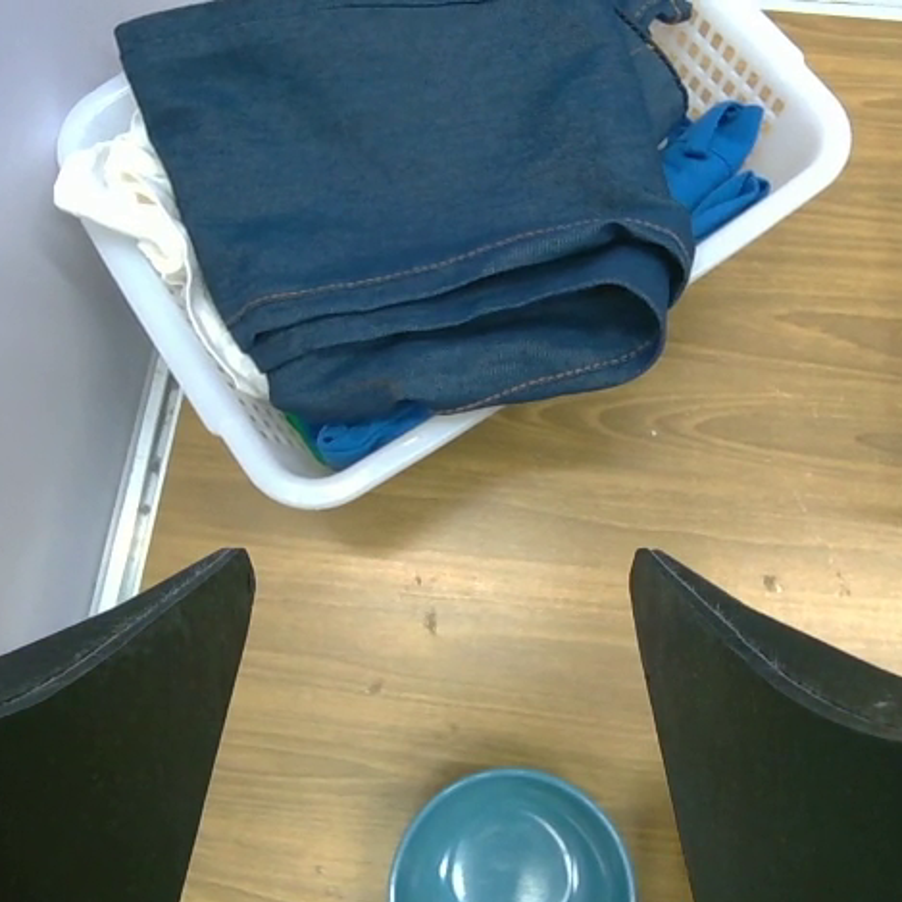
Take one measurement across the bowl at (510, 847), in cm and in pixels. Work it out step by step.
Physical size: about 10.8 cm
Opposite edges: (399, 846), (624, 846)
Apparent size = 624 - 399 = 225 px
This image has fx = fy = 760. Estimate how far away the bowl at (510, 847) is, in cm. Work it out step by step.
Distance from the camera = focal length * physical size / apparent size = 760 * 10.8 / 225 = 36.5 cm
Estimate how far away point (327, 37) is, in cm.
36.7
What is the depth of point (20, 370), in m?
0.376
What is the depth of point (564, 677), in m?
0.417
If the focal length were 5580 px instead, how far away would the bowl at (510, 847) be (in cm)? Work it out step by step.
Distance from the camera = focal length * physical size / apparent size = 5580 * 10.8 / 225 = 267.8 cm
